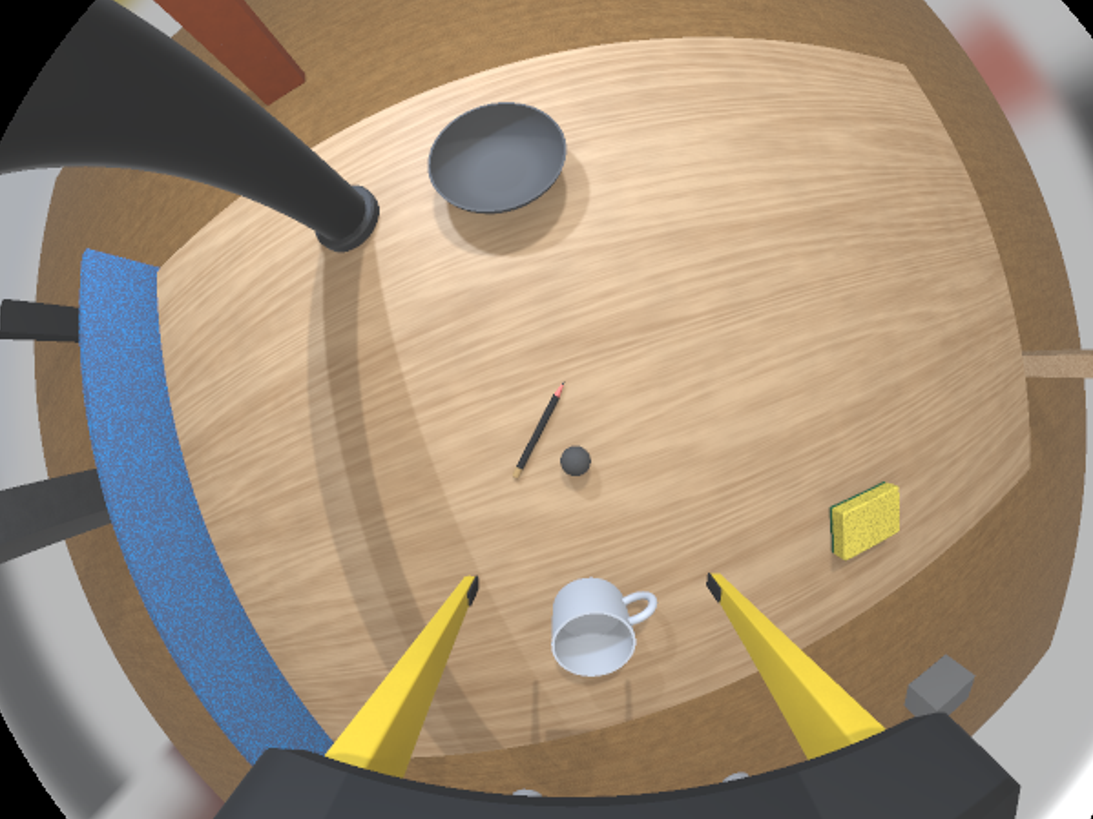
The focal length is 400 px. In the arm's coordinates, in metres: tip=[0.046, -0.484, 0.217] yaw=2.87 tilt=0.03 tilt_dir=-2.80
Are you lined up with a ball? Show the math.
Ball: pixel (575, 460)
Going straight down, the gripper lands at: (575, 470)
Error right in the picture ≈ 0.000 m
Error up in the picture ≈ 0.010 m
Picture right, in the arm's axes = (cos(yaw), sin(yaw)) = (cos(2.87), sin(2.87)) = (-0.963, 0.268)
Picture up, in the arm's axes = (-sin(yaw), cos(yaw)) = (-0.268, -0.963)
Move = error right × picture right + error up × picture up = 0.000 × (-0.963, 0.268) + 0.010 × (-0.268, -0.963) = (-0.003, -0.010) m
Goal = tip + move = (0.046, -0.484) + (-0.003, -0.010) = (0.043, -0.494) m
Length of the move = √((-0.003)² + (-0.010)²) = 0.010 m
Lined up (within 0.02 m)? 0.010 < 0.02, so yes
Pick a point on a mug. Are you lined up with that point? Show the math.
Mug: pixel (595, 633)
Going straight down, the gripper lands at: (575, 470)
Error right in the picture ≈ 0.028 m
Error up in the picture ≈ -0.221 m
Picture right, in the arm's axes = (cos(yaw), sin(yaw)) = (cos(2.87), sin(2.87)) = (-0.963, 0.268)
Picture up, in the arm's axes = (-sin(yaw), cos(yaw)) = (-0.268, -0.963)
Move = error right × picture right + error up × picture up = 0.028 × (-0.963, 0.268) + (-0.221) × (-0.268, -0.963) = (0.032, 0.220) m
Goal = tip + move = (0.046, -0.484) + (0.032, 0.220) = (0.078, -0.264) m
Length of the move = √(0.032² + 0.220²) = 0.222 m
Lined up (within 0.02 m)? 0.222 ≥ 0.02, so no
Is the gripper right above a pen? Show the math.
Pen: pixel (537, 431)
Going straight down, the gripper lands at: (575, 470)
Error right in the picture ≈ -0.041 m
Error up in the picture ≈ 0.038 m
Picture right, in the arm's axes = (cos(yaw), sin(yaw)) = (cos(2.87), sin(2.87)) = (-0.963, 0.268)
Picture up, in the arm's axes = (-sin(yaw), cos(yaw)) = (-0.268, -0.963)
Move = error right × picture right + error up × picture up = -0.041 × (-0.963, 0.268) + 0.038 × (-0.268, -0.963) = (0.029, -0.048) m
Goal = tip + move = (0.046, -0.484) + (0.029, -0.048) = (0.075, -0.532) m
Length of the move = √(0.029² + (-0.048)²) = 0.056 m
Lined up (within 0.02 m)? 0.056 ≥ 0.02, so no
